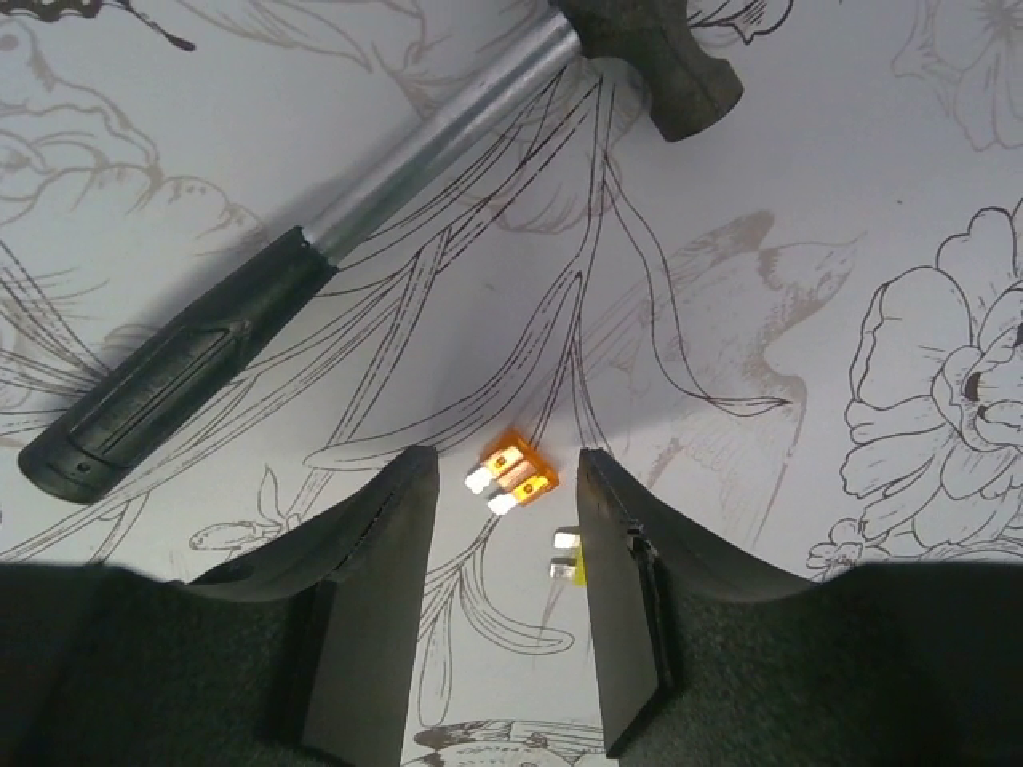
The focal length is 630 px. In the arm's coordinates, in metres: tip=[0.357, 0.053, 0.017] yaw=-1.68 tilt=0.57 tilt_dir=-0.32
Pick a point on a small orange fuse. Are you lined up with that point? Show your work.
Small orange fuse: at (513, 472)
Going straight down, the gripper lands at: (489, 451)
Offset right in the picture ~ 0.006 m
Offset up in the picture ~ -0.005 m
Picture right, in the arm's axes = (cos(yaw), sin(yaw)) = (cos(-1.68), sin(-1.68)) = (-0.109, -0.994)
Picture up, in the arm's axes = (-sin(yaw), cos(yaw)) = (0.994, -0.109)
Move = offset right * picture right + offset up * picture up = 0.006 * (-0.109, -0.994) + (-0.005) * (0.994, -0.109) = (-0.006, -0.005) m
New position = tip + move = (0.357, 0.053) + (-0.006, -0.005) = (0.351, 0.048) m
Distance to move = sqrt((-0.006)**2 + (-0.005)**2) = 0.008 m
Lined up (within 0.02 m)? 0.008 < 0.02, so yes
